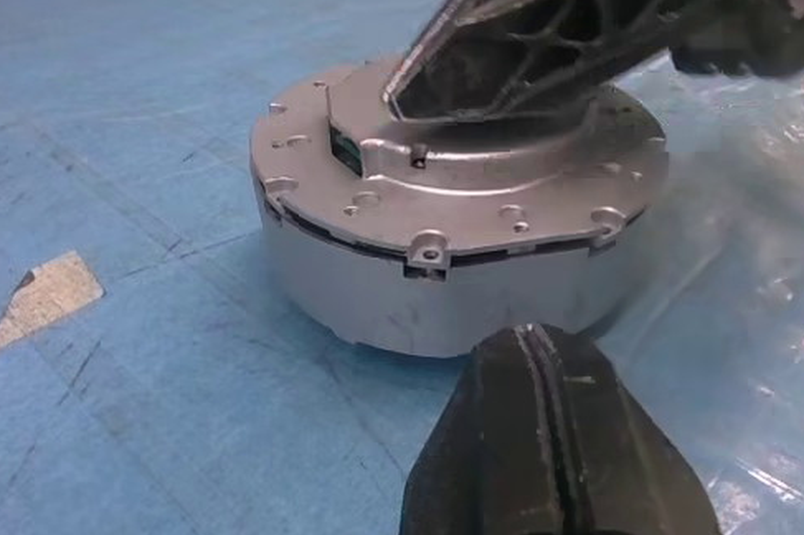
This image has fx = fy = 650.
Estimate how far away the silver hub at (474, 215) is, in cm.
13.2
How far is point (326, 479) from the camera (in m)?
0.125
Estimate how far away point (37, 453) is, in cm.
12.8
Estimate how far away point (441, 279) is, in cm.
12.3
